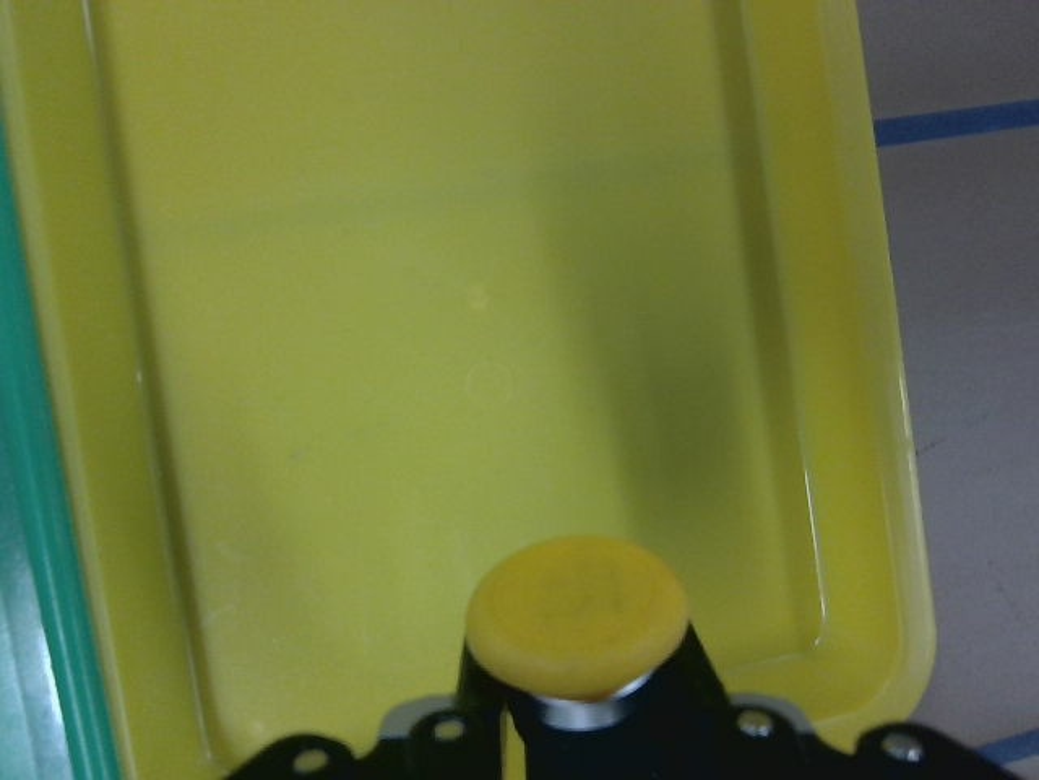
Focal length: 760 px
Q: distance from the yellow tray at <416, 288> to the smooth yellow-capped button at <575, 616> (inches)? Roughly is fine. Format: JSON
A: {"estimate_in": 5}
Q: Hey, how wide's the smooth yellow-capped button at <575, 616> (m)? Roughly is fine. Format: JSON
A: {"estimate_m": 0.04}
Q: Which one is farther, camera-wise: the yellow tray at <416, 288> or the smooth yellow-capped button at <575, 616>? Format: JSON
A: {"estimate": "yellow tray"}
